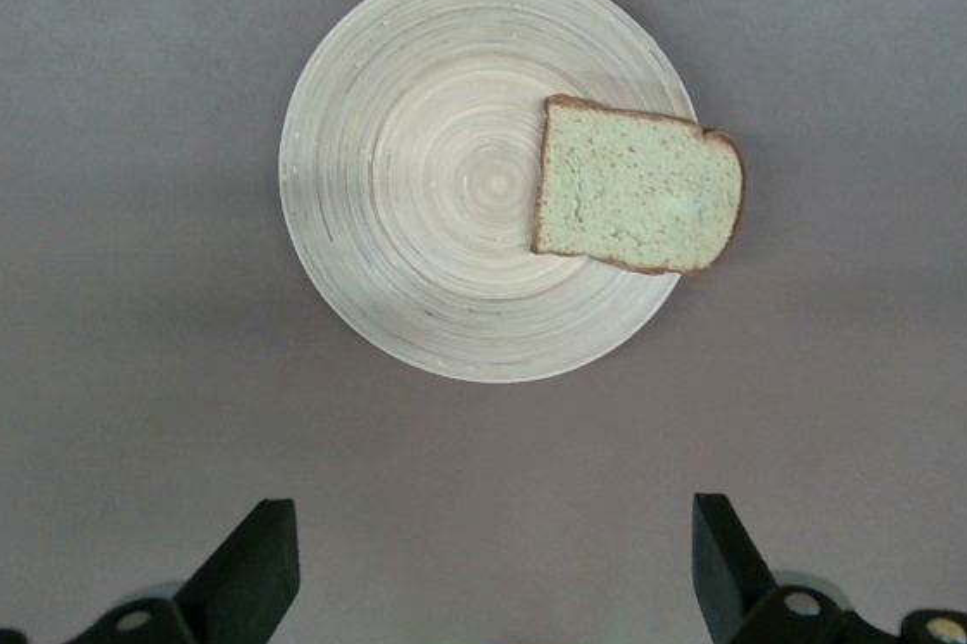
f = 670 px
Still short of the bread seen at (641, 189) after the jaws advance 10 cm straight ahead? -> Yes
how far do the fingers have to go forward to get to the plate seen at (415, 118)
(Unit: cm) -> 33.9 cm
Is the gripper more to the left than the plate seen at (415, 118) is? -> No
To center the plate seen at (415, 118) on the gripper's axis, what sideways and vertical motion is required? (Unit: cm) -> Left 8.2 cm / up 13.4 cm
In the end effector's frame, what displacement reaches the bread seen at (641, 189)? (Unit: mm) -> Right 80 mm / up 82 mm / forward 309 mm
